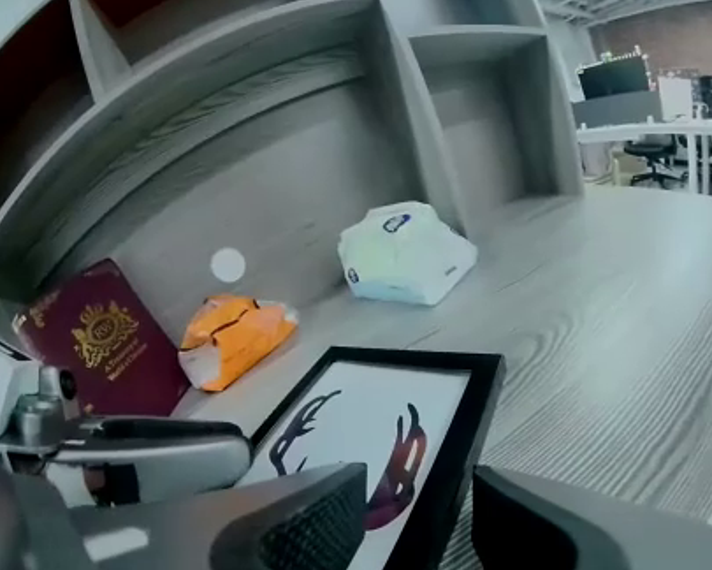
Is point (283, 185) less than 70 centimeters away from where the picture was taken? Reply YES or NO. YES.
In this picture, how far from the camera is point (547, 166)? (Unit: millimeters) 399 millimeters.
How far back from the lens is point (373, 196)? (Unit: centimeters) 42.2 centimeters.
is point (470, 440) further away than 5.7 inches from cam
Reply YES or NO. NO.
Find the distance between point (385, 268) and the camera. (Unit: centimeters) 26.0 centimeters.
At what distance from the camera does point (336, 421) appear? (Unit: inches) 6.1 inches.
